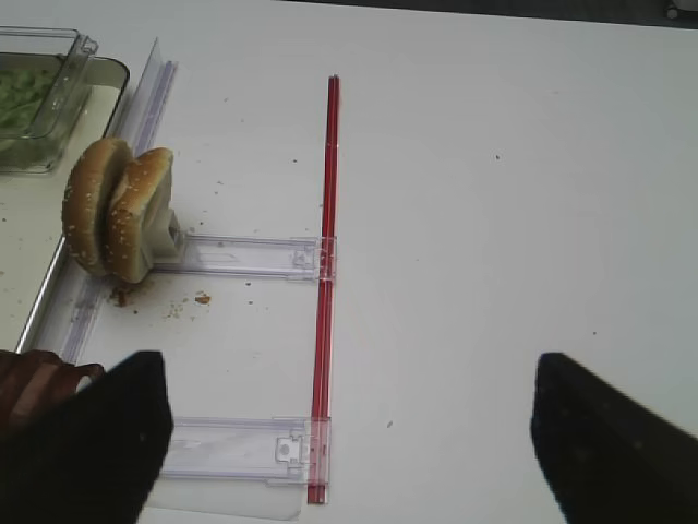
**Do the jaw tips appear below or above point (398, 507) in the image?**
above

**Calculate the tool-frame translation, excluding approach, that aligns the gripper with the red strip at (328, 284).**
1.5 cm to the left, 9.8 cm down

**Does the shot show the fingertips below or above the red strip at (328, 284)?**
below

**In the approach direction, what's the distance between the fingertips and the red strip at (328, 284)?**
25.8 cm

